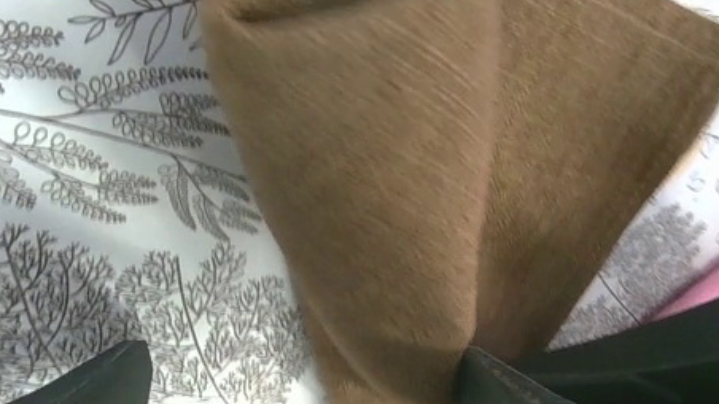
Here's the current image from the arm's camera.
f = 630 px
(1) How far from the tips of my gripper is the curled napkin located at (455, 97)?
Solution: Around 7.0 cm to the curled napkin located at (455, 97).
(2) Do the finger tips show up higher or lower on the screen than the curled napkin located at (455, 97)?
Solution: The finger tips are lower in the image.
